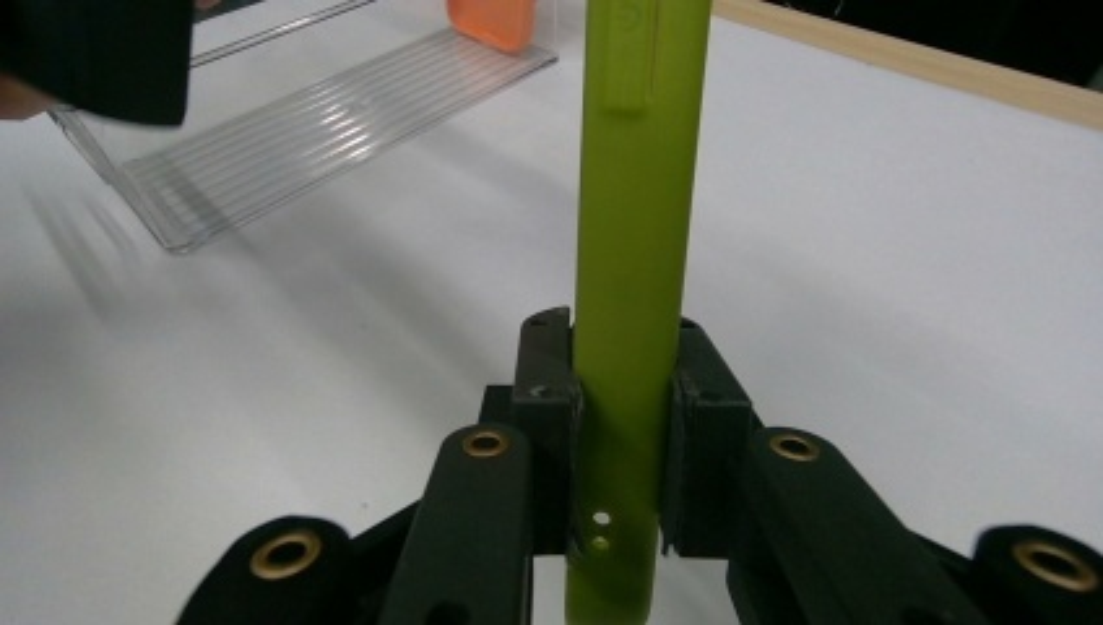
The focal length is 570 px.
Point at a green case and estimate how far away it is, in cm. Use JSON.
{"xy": [643, 196], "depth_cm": 7.4}
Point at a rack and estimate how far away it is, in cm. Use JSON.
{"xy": [313, 128], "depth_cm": 32.1}
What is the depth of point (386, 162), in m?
0.296
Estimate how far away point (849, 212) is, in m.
0.253
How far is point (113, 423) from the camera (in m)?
0.201
